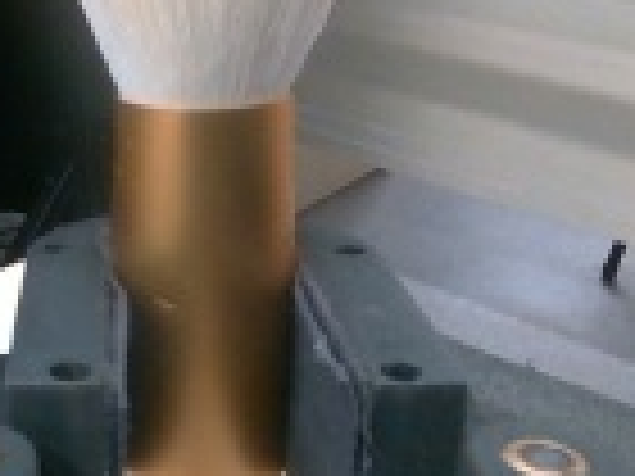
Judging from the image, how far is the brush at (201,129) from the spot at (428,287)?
about 172.0 cm
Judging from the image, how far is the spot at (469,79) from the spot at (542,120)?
about 11.9 cm
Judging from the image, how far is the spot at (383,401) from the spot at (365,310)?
about 1.3 cm
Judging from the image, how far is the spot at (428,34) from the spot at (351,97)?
about 18.2 cm
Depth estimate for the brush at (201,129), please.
about 8.3 cm
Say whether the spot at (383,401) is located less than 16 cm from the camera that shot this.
yes
